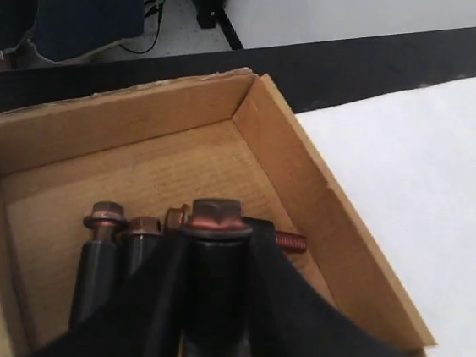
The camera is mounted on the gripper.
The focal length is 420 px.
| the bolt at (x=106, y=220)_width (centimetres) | 1.7 |
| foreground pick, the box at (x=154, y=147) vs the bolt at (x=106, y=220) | bolt |
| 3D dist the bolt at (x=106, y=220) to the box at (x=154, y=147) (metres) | 0.059 |
